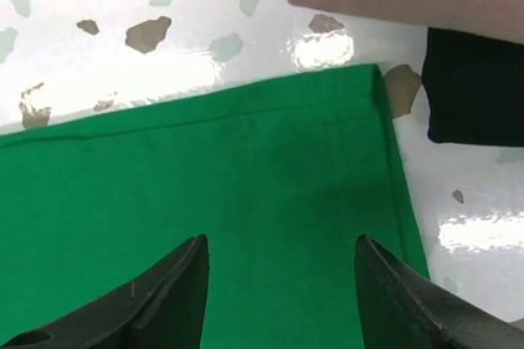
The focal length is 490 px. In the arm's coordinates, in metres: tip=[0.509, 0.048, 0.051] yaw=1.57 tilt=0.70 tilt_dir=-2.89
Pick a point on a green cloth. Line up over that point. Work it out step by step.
Green cloth: pixel (5, 231)
Going straight down, the gripper lands at: (300, 218)
Gap right in the picture ≈ -0.130 m
Gap up in the picture ≈ -0.013 m
Picture right, in the arm's axes = (cos(yaw), sin(yaw)) = (cos(1.57), sin(1.57)) = (0.001, 1.000)
Picture up, in the arm's axes = (-sin(yaw), cos(yaw)) = (-1.000, 0.001)
Move = gap right * picture right + gap up * picture up = -0.130 * (0.001, 1.000) + (-0.013) * (-1.000, 0.001) = (0.013, -0.130) m
Goal = tip + move = (0.509, 0.048) + (0.013, -0.130) = (0.522, -0.082) m
Distance to move = sqrt(0.013^2 + (-0.130)^2) = 0.131 m
Lined up to begin with (within 0.02 m)? 0.131 >= 0.02, so no
